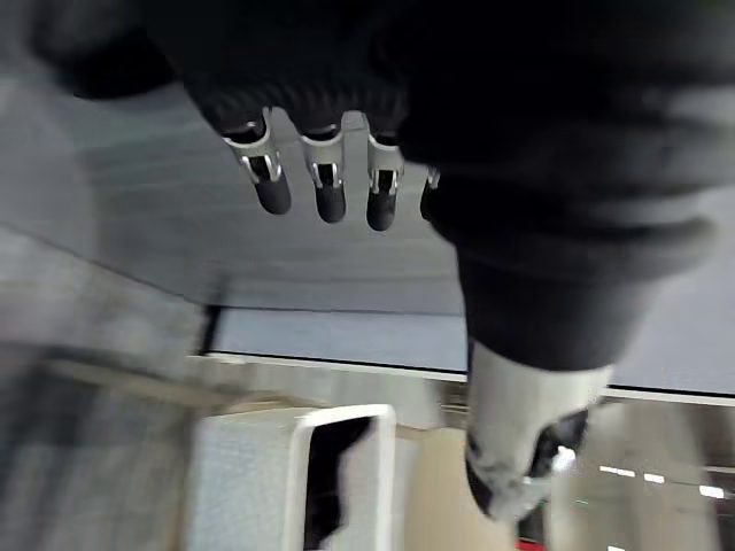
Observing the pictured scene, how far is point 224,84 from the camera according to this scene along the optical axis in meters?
0.068

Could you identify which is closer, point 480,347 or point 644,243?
point 644,243

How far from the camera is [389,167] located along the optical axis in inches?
5.50

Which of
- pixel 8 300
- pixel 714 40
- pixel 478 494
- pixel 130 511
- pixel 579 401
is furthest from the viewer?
pixel 130 511

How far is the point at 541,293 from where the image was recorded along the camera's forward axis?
0.250 feet

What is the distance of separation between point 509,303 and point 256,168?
0.402 feet

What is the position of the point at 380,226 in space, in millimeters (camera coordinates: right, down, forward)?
(3, -37, 213)

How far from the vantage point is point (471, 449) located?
0.399ft

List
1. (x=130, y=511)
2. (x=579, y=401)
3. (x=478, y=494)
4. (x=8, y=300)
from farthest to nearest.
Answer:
(x=130, y=511) → (x=8, y=300) → (x=478, y=494) → (x=579, y=401)

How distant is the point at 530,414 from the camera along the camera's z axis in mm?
104

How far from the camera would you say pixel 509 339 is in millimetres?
94

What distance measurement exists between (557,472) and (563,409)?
0.034 meters

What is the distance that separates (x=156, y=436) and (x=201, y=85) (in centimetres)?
103.2

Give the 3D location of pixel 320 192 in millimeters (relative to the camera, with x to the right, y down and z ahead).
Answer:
(-28, -47, 173)

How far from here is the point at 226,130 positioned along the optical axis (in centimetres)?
9.3

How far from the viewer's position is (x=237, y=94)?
0.071 m

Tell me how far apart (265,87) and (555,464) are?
0.456 feet

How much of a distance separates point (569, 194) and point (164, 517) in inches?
45.17

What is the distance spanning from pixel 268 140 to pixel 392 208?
0.074 m

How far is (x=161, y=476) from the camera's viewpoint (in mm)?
863

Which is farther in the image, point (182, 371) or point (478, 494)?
point (182, 371)

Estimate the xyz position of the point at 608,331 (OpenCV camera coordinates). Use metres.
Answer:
(0.056, 0.011, 0.084)

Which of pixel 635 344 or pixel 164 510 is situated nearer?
pixel 635 344
